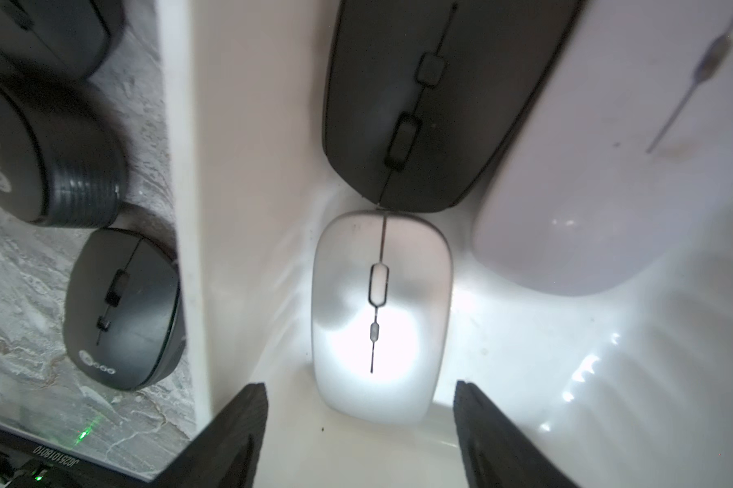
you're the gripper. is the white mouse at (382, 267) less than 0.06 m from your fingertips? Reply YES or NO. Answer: YES
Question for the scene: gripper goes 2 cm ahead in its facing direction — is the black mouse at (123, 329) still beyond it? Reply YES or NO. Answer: YES
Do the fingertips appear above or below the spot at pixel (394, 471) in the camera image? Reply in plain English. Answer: The fingertips appear above the spot at pixel (394, 471) in the camera image.
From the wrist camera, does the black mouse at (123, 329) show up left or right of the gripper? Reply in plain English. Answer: To reach the black mouse at (123, 329), the hand has to go left.
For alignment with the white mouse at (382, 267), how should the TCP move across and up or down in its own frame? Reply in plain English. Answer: The sideways and vertical offset from the gripper's axis to the white mouse at (382, 267) is 0.006 m right and 0.034 m up.
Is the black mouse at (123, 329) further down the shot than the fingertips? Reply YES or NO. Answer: NO.
